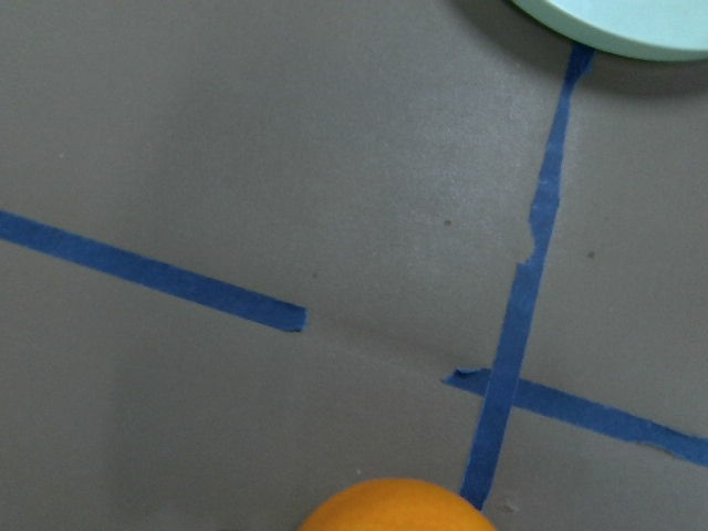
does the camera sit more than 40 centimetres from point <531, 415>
No.

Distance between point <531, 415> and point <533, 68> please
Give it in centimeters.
~13.4 centimetres.

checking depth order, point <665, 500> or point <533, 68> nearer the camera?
Point <665, 500>.

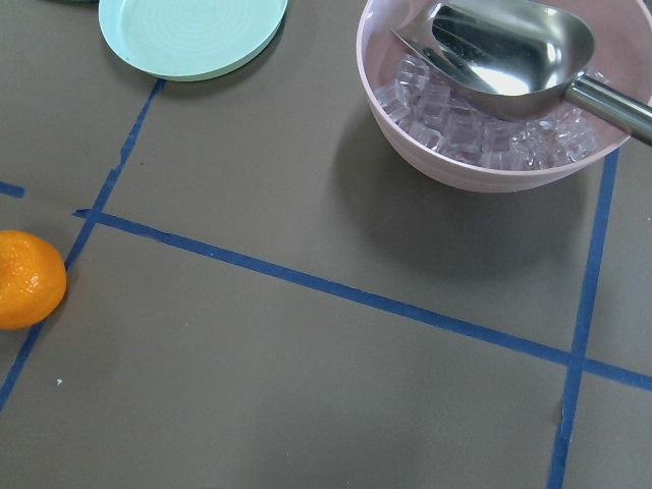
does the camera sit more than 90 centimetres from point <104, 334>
No.

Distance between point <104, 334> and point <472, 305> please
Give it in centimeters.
~28.7 centimetres.

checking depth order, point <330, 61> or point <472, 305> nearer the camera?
Point <472, 305>.

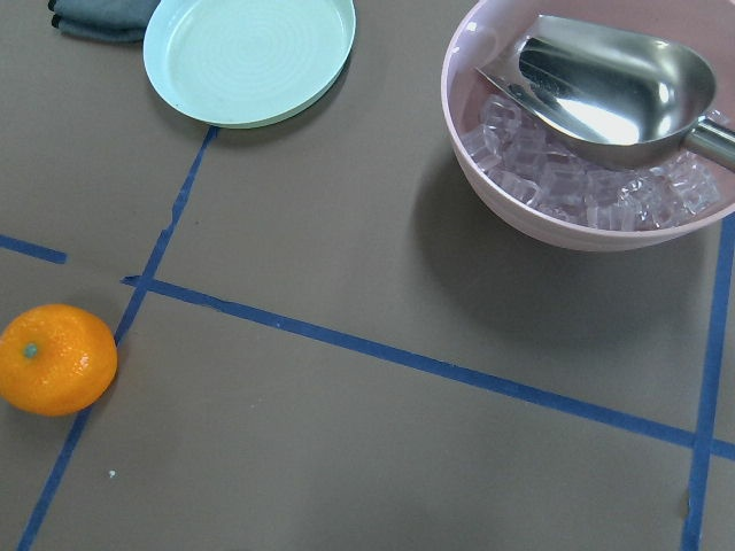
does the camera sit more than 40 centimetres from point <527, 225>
No.

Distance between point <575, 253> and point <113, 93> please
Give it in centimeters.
~41.2 centimetres.

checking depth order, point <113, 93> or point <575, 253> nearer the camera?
Point <575, 253>.

